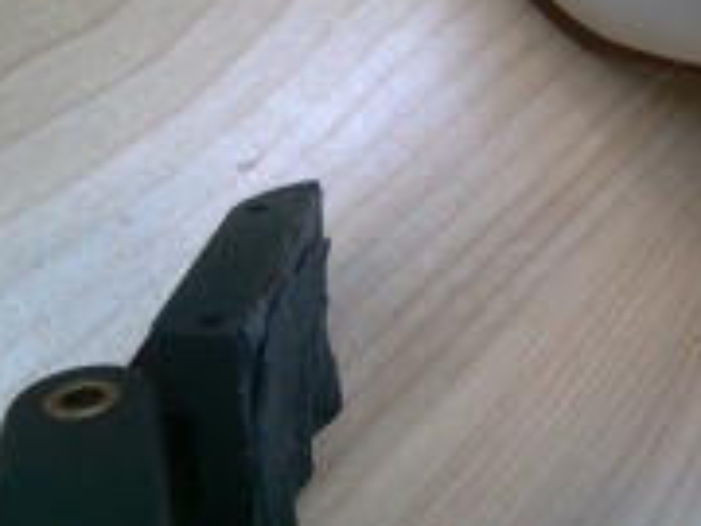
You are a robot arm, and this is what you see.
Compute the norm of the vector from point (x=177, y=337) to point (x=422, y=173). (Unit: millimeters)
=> About 73 millimeters, straight-line.
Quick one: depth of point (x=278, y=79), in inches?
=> Approximately 5.4 inches.
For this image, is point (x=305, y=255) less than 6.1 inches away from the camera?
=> Yep
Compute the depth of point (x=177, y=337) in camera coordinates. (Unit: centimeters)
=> 7.2 centimeters from the camera.
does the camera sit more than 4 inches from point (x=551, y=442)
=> Yep
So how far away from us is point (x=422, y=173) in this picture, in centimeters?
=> 13.7 centimeters.
